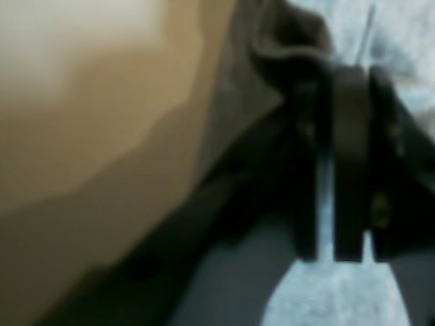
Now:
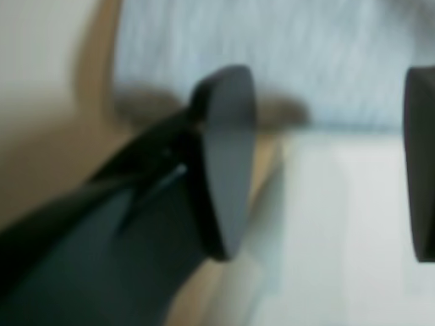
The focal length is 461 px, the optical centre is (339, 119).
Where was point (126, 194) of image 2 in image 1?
on the gripper
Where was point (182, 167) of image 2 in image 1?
on the gripper
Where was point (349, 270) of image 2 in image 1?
out of view
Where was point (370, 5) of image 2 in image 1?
out of view
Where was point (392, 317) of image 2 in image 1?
out of view
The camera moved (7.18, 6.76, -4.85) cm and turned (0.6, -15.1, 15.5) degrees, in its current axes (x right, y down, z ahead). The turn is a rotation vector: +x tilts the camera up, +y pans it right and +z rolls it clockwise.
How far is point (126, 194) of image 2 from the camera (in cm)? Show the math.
Match in image 1: it moves with the camera, so can't triangulate
Depth by eye ≈ 7.3 cm
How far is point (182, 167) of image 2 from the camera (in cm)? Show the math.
Match in image 1: it moves with the camera, so can't triangulate
Depth by eye ≈ 8.6 cm
